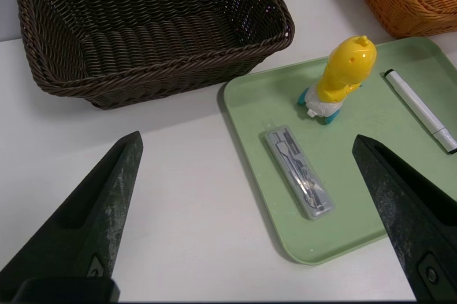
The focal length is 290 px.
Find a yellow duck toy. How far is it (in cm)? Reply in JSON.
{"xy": [351, 60], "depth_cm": 31.3}
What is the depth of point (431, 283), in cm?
7.4
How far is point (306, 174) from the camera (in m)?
0.36
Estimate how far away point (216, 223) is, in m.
0.34
